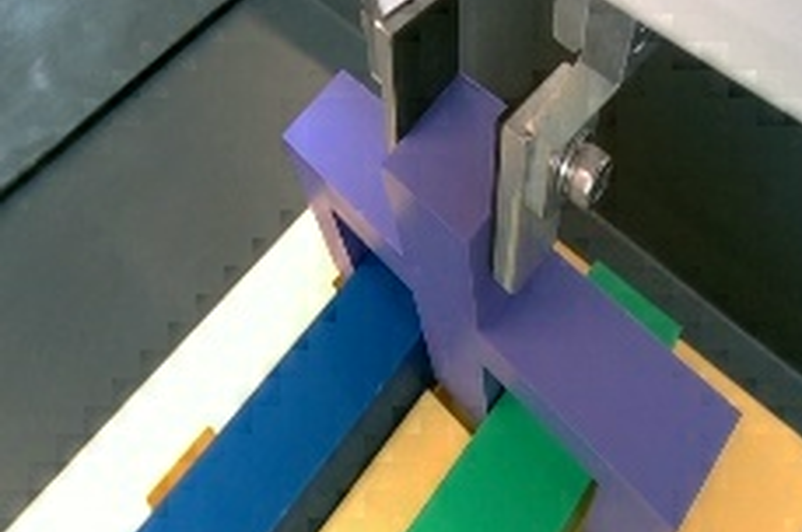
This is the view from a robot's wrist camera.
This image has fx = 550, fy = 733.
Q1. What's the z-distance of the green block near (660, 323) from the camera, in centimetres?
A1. Approximately 19.5 centimetres

